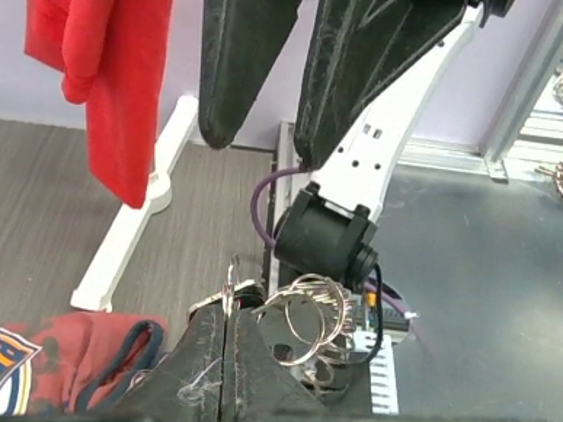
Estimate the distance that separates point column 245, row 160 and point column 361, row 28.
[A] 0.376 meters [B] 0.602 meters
[B] 0.602 meters

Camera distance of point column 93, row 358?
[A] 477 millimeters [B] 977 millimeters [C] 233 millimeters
[A] 477 millimeters

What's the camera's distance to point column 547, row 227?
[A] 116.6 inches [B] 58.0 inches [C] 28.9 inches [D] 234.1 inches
[C] 28.9 inches

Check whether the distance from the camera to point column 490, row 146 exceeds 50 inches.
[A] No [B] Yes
[A] No

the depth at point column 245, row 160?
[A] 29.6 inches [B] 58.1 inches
[A] 29.6 inches

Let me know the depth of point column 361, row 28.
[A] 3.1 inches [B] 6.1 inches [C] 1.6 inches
[B] 6.1 inches

